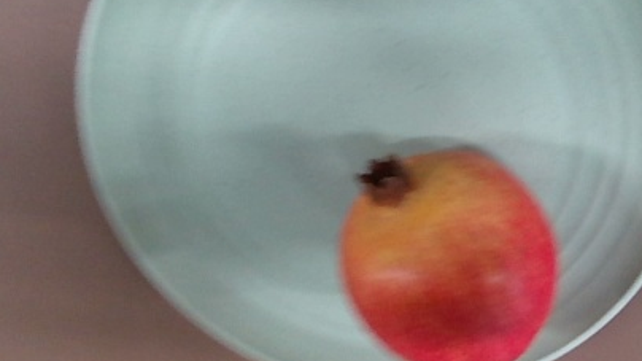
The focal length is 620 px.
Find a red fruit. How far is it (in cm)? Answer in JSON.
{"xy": [450, 252], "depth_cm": 19.7}
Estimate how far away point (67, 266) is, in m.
0.314
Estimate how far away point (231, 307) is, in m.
0.285
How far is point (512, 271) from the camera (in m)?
0.200
